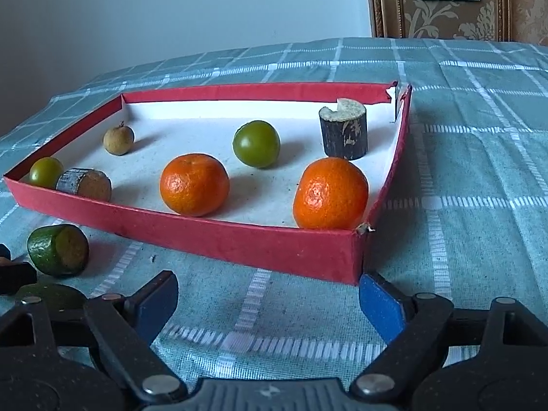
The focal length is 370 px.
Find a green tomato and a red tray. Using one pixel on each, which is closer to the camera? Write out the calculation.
Green tomato: pixel (257, 143), depth ~ 25.8 cm
Red tray: pixel (252, 231), depth ~ 16.6 cm
Comparison: 16.6 < 25.8
Answer: red tray
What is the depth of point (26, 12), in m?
0.79
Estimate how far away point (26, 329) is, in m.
0.07
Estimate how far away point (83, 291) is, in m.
0.19
